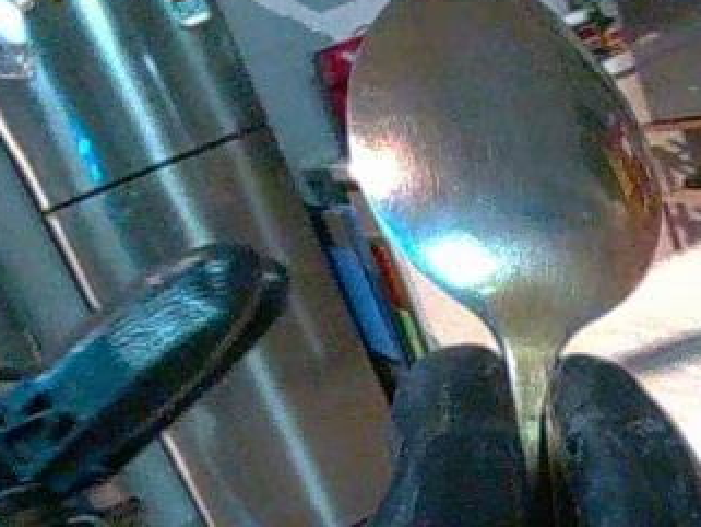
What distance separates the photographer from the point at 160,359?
0.187 metres

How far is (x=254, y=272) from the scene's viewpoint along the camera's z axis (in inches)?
7.41

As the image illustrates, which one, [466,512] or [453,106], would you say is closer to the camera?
[466,512]

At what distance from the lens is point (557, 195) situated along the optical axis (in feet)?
0.365

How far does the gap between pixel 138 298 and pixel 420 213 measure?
9.6cm

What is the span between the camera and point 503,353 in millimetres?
102

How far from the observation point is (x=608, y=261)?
0.107 meters

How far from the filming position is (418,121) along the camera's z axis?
119 mm

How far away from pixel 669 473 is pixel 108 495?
0.162 meters

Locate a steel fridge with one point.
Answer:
(177,200)

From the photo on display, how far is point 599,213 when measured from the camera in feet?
0.360

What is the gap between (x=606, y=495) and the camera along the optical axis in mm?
66

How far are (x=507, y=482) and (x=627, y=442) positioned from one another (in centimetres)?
1.1

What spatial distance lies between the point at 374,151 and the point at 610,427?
56 millimetres

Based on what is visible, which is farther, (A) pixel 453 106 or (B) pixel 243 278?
(B) pixel 243 278

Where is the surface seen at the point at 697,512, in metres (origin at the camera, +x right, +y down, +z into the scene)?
(0.026, 0.018, 0.062)

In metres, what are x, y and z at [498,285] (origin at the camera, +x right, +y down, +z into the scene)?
(0.018, 0.003, 0.108)

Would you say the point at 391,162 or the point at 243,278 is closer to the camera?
the point at 391,162
